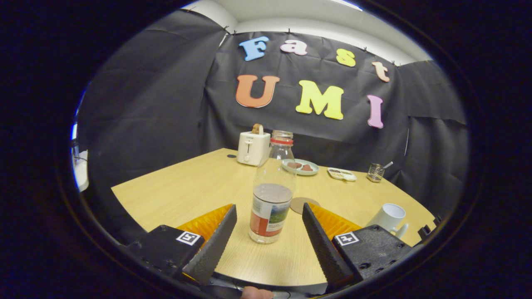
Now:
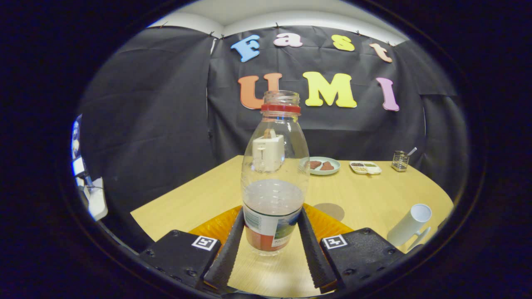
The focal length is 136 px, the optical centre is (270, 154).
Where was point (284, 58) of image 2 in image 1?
[285, 63]
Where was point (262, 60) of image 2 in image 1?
[265, 62]
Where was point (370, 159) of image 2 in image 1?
[347, 169]
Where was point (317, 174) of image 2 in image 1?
[297, 173]
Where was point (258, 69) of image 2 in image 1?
[259, 69]
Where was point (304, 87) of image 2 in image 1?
[298, 94]
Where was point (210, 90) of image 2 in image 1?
[209, 82]
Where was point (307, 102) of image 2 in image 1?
[297, 108]
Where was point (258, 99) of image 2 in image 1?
[253, 98]
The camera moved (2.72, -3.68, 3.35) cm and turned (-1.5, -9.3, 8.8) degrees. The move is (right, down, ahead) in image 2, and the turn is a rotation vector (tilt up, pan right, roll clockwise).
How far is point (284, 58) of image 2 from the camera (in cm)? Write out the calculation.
Same point in image 1: (285, 63)
Lens distortion: too large to triangulate
Depth ≈ 77.6 cm
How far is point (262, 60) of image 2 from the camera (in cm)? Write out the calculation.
Same point in image 1: (265, 62)
Lens distortion: too large to triangulate
Depth ≈ 81.6 cm
